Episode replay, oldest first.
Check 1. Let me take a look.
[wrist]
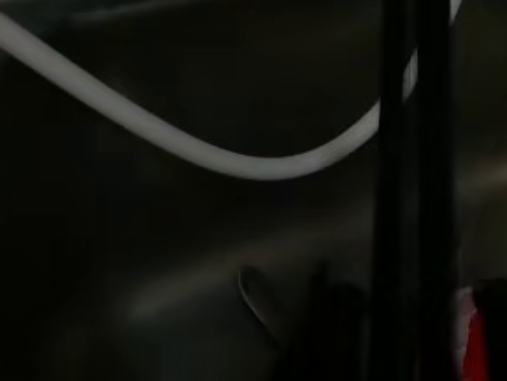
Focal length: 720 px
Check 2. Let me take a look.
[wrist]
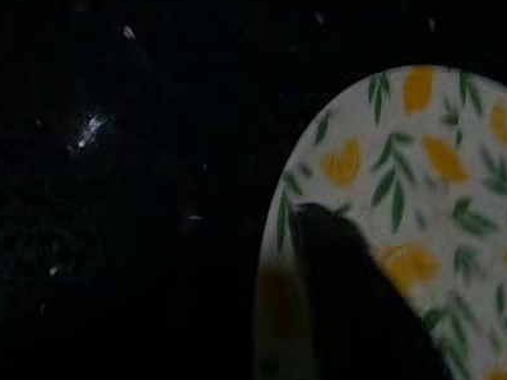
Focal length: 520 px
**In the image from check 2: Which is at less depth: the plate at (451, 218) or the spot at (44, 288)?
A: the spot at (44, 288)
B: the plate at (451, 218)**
A: the spot at (44, 288)

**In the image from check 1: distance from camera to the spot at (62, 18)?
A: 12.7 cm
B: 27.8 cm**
B: 27.8 cm

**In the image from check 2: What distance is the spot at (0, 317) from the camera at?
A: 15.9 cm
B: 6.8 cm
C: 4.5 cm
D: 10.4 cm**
D: 10.4 cm

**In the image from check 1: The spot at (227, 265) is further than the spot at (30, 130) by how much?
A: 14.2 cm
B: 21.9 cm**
A: 14.2 cm

